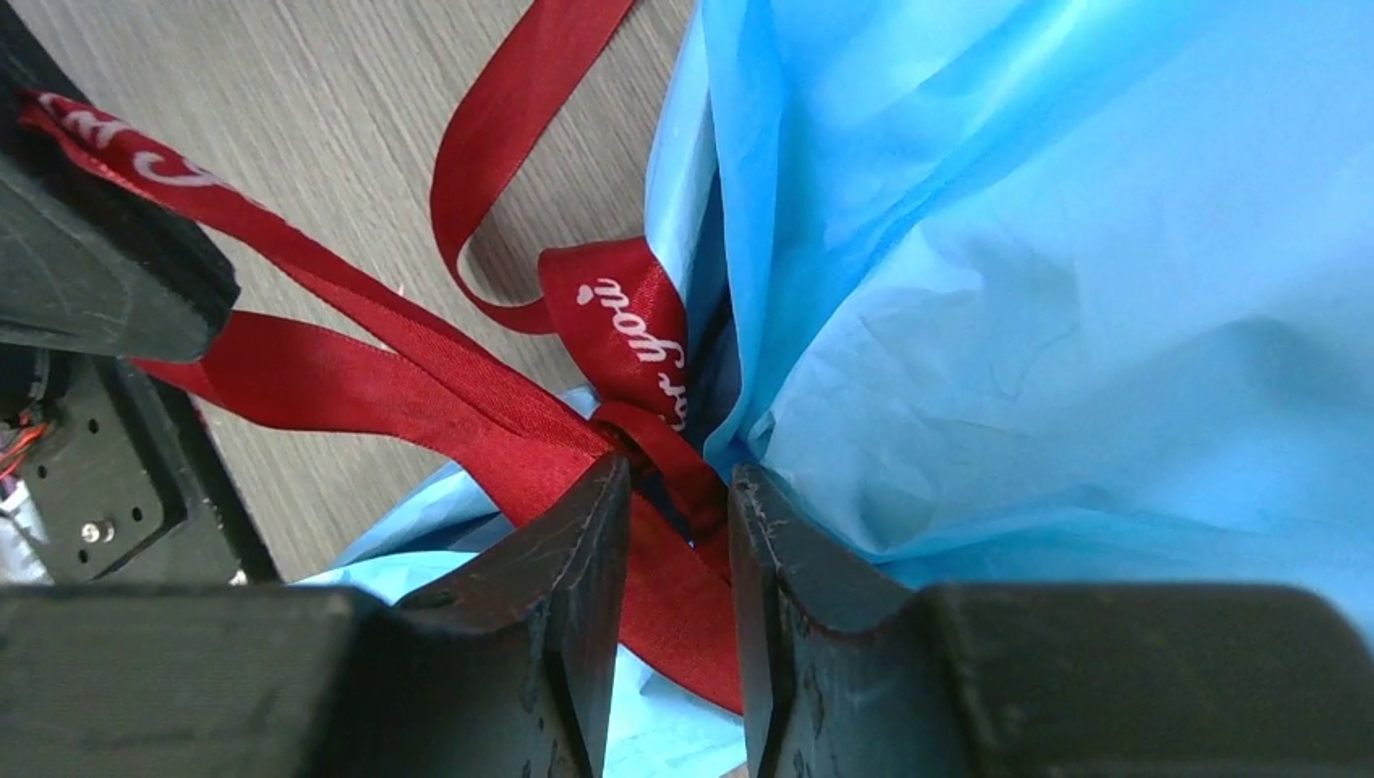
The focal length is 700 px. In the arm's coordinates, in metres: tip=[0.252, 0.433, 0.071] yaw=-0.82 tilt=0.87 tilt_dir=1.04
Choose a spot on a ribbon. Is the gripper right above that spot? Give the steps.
Ribbon: at (431, 393)
Spot straight below the gripper: (676, 470)
Offset right in the image: about -0.049 m
Offset up in the image: about 0.017 m
Image right, in the arm's axes = (cos(yaw), sin(yaw)) = (cos(-0.82), sin(-0.82)) = (0.682, -0.731)
Image up, in the arm's axes = (-sin(yaw), cos(yaw)) = (0.731, 0.682)
Move = offset right * image right + offset up * image up = -0.049 * (0.682, -0.731) + 0.017 * (0.731, 0.682) = (-0.021, 0.047) m
Goal = tip + move = (0.252, 0.433) + (-0.021, 0.047) = (0.231, 0.480) m
Distance to move = sqrt((-0.021)^2 + 0.047^2) = 0.051 m
Lined up (within 0.02 m)? 0.051 >= 0.02, so no
